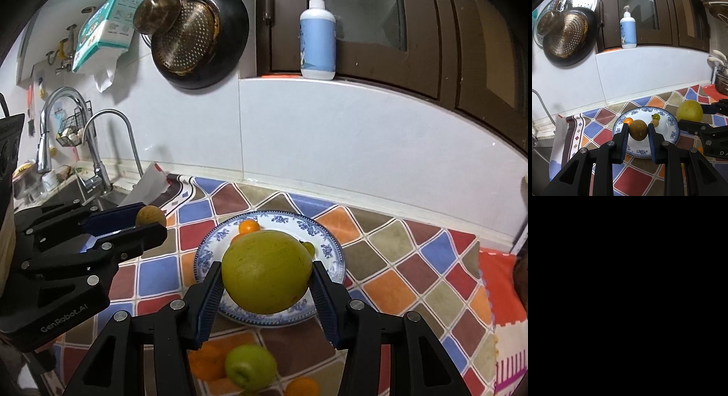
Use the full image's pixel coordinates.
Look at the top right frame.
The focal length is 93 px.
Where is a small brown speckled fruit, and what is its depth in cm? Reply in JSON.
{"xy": [638, 130], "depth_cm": 11.0}
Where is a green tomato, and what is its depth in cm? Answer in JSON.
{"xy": [656, 116], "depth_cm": 31.7}
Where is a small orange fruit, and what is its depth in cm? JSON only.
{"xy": [628, 120], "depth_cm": 30.4}
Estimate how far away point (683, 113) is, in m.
0.133
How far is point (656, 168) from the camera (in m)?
0.185
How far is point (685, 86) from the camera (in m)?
0.458
